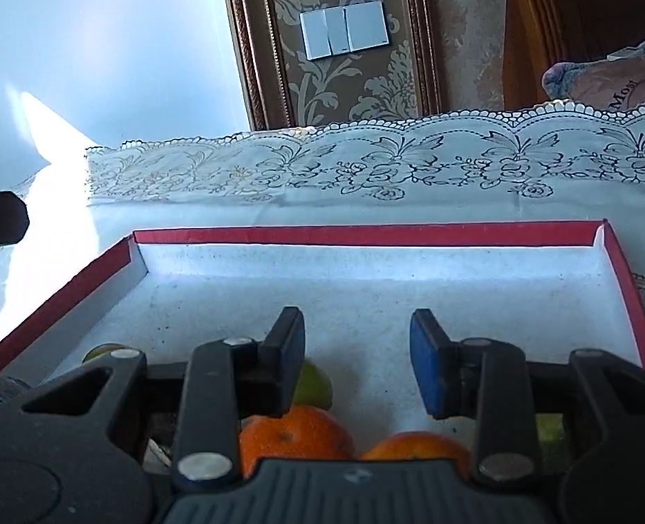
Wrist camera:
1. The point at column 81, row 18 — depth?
about 75.2 centimeters
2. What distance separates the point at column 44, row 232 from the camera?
about 48.0 centimeters
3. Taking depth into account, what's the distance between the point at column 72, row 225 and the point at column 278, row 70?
about 51.6 centimeters
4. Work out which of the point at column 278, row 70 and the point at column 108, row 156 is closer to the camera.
the point at column 108, row 156
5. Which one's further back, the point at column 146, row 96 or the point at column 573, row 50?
the point at column 573, row 50
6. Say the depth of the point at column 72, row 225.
about 48.2 centimeters
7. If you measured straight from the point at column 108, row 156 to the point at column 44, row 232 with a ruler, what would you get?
about 24.8 centimeters
